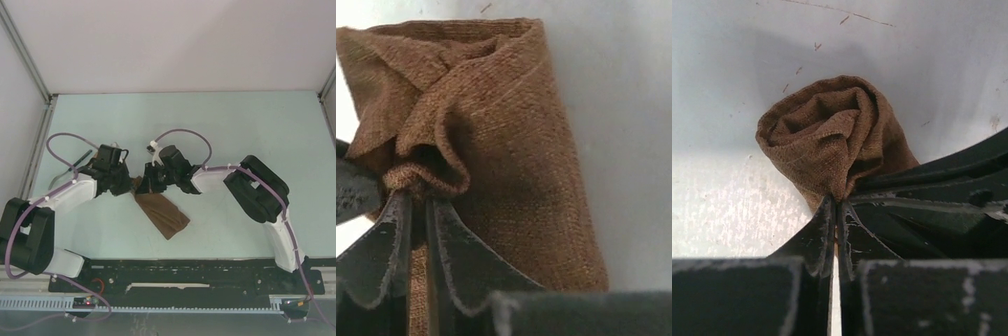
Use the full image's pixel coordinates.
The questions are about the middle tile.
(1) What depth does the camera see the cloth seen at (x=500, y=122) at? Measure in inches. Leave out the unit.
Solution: 4.5
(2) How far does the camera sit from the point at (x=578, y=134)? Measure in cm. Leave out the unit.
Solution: 13.1
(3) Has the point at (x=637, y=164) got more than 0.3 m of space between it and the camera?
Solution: No.
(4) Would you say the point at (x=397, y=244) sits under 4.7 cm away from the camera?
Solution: No.
